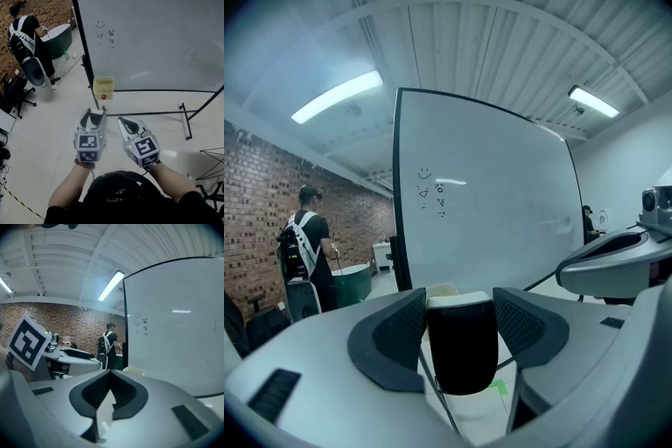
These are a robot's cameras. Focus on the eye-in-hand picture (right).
(1) If you measured from the camera, would the box located at (442,287) or the eraser located at (462,346) be closer?
Solution: The eraser, by the look of it.
(2) the depth at pixel (357,169)? Round it.
Solution: Maybe 289 cm.
(3) ok so pixel (344,187) and pixel (470,114), which one is further away from the camera in this shot
Solution: The farther one is pixel (344,187).
(4) Estimate the camera's range to pixel (549,118). Round it.
Solution: Its depth is about 175 cm.
(5) How far from the camera would you say pixel (515,274) is? Round it.
Solution: About 47 cm from the camera.
(6) I wonder if pixel (466,130) is further away from the camera than pixel (367,209).
Solution: no
(7) how far is it the box located at (442,287) to the eraser located at (462,346)
Round it.
Solution: The distance is about 32 cm.
